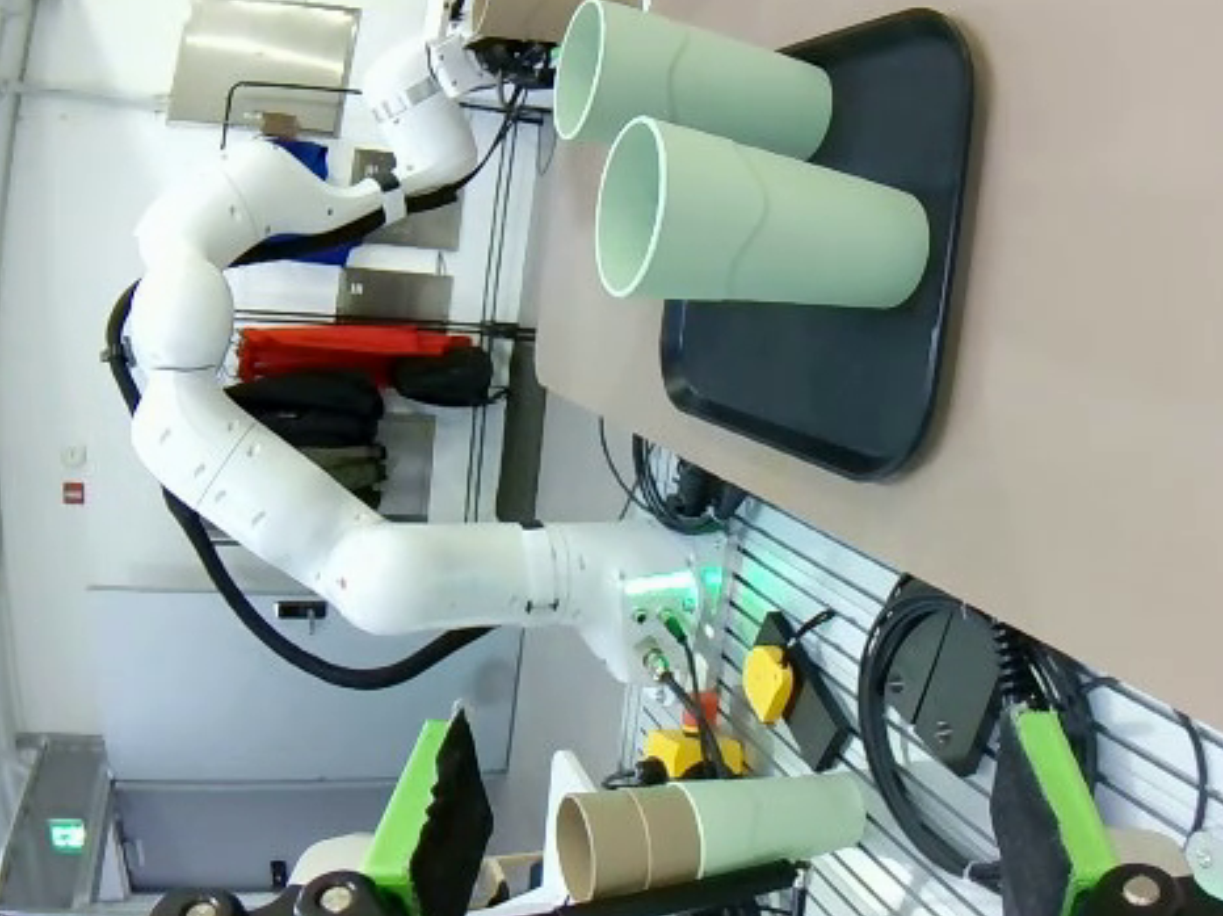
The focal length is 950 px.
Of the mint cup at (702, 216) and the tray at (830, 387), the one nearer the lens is the mint cup.
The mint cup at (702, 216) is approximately 73 millimeters in width.
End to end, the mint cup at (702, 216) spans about 174 millimeters.
